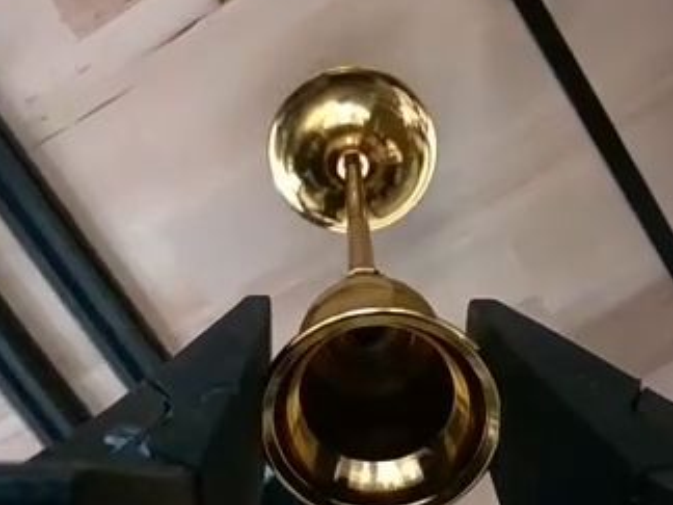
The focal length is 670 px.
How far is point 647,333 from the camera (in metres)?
0.342

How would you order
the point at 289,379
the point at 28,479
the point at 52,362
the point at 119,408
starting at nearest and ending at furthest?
the point at 28,479, the point at 119,408, the point at 289,379, the point at 52,362

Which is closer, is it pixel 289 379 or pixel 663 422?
pixel 663 422

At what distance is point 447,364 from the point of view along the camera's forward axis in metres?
0.097

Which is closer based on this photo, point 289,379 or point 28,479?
point 28,479

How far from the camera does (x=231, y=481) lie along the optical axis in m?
0.069

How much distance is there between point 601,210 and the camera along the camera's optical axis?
0.323 meters

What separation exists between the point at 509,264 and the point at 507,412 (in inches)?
9.84

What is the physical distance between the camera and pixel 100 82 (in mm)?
299

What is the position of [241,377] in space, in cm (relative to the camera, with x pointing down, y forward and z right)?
(1.4, 7.6, -1.1)

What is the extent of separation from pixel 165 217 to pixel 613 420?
275mm

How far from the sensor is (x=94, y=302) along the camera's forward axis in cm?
31.7

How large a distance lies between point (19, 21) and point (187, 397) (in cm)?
27.9

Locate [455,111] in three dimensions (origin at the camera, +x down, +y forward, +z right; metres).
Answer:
(-0.065, 0.307, 0.054)

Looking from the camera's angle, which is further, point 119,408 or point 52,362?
point 52,362

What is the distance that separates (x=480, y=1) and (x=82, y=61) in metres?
0.180

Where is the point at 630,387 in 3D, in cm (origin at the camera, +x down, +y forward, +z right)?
(1.5, 7.7, 3.3)

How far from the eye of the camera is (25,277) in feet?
1.057

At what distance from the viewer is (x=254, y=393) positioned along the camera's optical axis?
8.2 centimetres

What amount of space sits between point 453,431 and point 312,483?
0.021 m

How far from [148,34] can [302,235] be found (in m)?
0.116

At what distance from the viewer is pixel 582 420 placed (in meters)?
0.069

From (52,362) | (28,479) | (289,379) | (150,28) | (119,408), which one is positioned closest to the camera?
(28,479)
